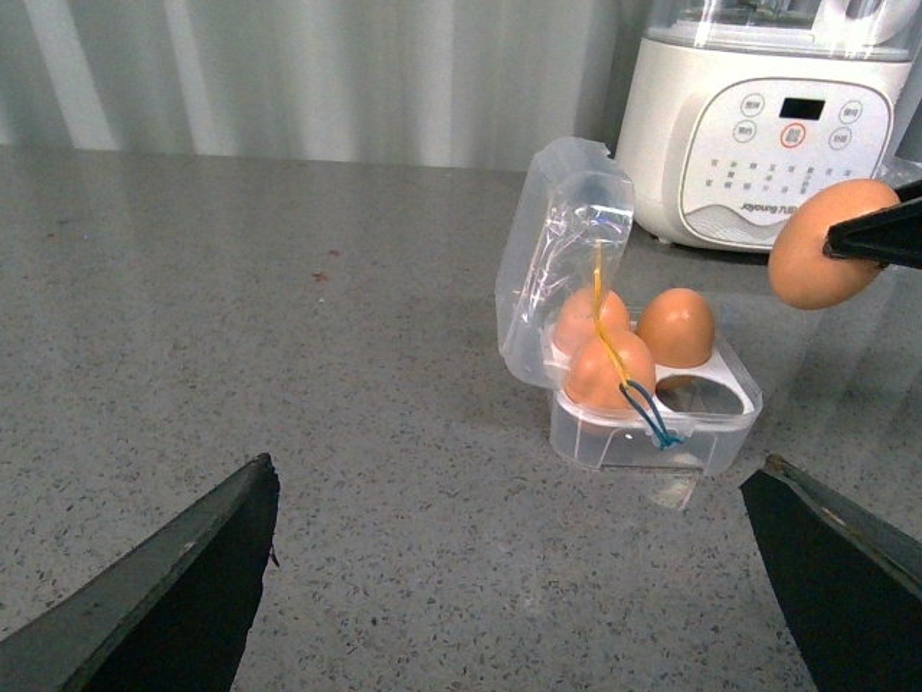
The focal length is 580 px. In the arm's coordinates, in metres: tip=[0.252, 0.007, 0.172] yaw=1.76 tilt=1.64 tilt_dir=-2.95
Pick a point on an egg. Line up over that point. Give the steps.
Egg: at (820, 242)
Going straight down, the gripper lands: below the image
Gap right in the image ≈ 0.139 m
Gap up in the image ≈ 0.147 m
Image right, in the arm's axes = (cos(yaw), sin(yaw)) = (cos(1.76), sin(1.76)) = (-0.188, 0.982)
Image up, in the arm's axes = (-sin(yaw), cos(yaw)) = (-0.982, -0.188)
Move = gap right × image right + gap up × image up = 0.139 × (-0.188, 0.982) + 0.147 × (-0.982, -0.188) = (-0.170, 0.109) m
Target = tip + move = (0.252, 0.007) + (-0.170, 0.109) = (0.082, 0.116) m
Length of the move = √((-0.170)² + 0.109²) = 0.202 m
Lined up to begin with (within 0.02 m)? 0.202 ≥ 0.02, so no
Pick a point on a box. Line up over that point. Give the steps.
Box: at (617, 438)
Going straight down, the gripper lands: below the image
Gap right in the image ≈ 0.067 m
Gap up in the image ≈ 0.140 m
Image right, in the arm's axes = (cos(yaw), sin(yaw)) = (cos(1.76), sin(1.76)) = (-0.188, 0.982)
Image up, in the arm's axes = (-sin(yaw), cos(yaw)) = (-0.982, -0.188)
Move = gap right × image right + gap up × image up = 0.067 × (-0.188, 0.982) + 0.140 × (-0.982, -0.188) = (-0.150, 0.039) m
Target = tip + move = (0.252, 0.007) + (-0.150, 0.039) = (0.102, 0.046) m
Length of the move = √((-0.150)² + 0.039²) = 0.155 m
Lined up to begin with (within 0.02 m)? 0.155 ≥ 0.02, so no
